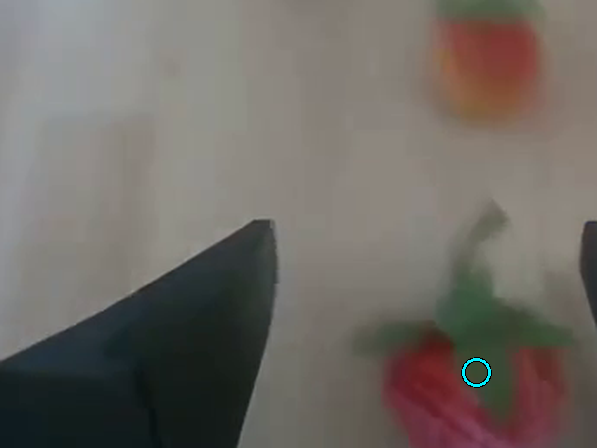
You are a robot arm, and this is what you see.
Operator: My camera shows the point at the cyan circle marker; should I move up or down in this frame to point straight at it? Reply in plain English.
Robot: Down, in its own frame.
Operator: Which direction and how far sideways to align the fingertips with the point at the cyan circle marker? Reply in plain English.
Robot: It comes to 0.7 centimetres right.
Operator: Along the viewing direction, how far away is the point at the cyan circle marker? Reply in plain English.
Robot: I'd say 10.2 centimetres.
